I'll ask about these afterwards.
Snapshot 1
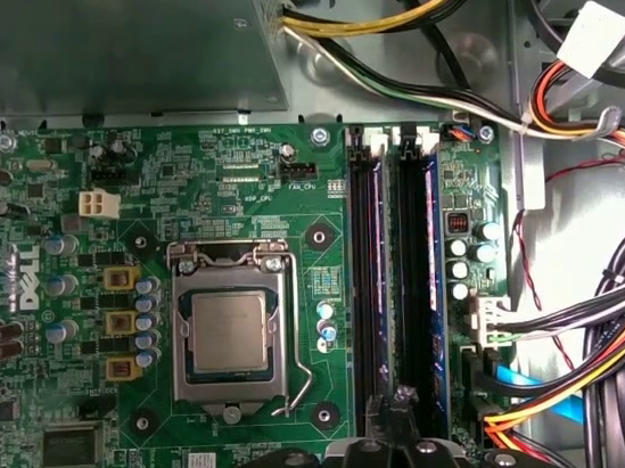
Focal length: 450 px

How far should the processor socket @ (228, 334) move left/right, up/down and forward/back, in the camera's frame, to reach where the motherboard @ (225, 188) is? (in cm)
Left: 0.4 cm; up: 6.0 cm; forward: 0.9 cm.
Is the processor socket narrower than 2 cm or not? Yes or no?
No.
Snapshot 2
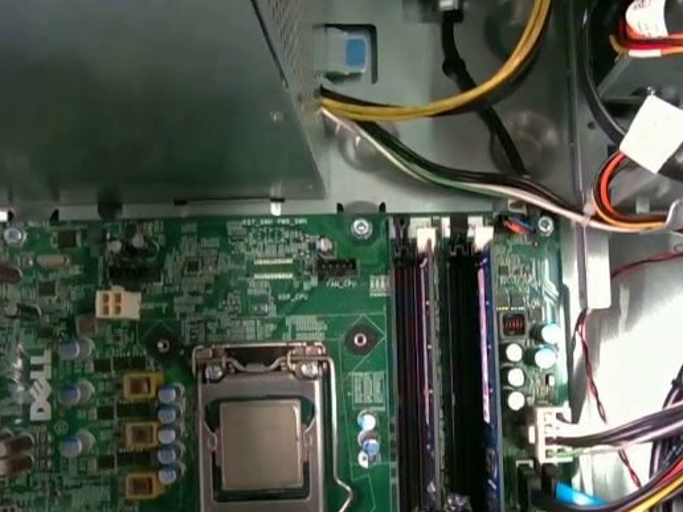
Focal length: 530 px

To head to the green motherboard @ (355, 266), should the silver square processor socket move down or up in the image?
Up.
